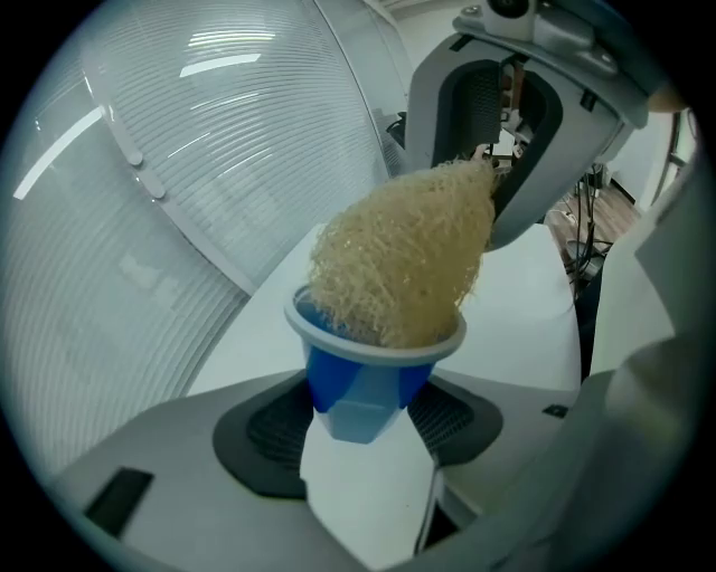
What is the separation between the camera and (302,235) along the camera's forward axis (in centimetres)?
53.9

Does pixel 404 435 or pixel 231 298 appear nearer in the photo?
pixel 404 435

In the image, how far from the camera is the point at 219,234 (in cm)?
33.1

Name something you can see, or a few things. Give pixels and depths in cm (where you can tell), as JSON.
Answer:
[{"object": "small blue cup", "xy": [361, 384], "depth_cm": 5.1}, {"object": "tan loofah scrubber", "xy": [404, 263]}]

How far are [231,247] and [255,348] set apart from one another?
263 millimetres

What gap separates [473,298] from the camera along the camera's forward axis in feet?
0.626

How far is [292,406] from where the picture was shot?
0.060 metres

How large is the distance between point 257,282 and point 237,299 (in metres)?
0.074

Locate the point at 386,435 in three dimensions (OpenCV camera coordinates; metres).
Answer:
(0.030, 0.152, 0.132)

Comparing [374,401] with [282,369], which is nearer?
[374,401]

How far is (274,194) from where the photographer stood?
428 millimetres

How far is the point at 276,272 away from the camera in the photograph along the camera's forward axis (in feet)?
1.322

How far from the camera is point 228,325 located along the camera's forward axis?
1.241 ft

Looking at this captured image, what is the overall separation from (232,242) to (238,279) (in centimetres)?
9.5

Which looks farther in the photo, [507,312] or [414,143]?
[507,312]

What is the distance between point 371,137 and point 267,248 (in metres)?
0.845

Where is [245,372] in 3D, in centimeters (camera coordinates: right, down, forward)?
(-18.8, 15.3, 23.6)

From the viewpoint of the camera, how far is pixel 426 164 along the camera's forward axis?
63 millimetres
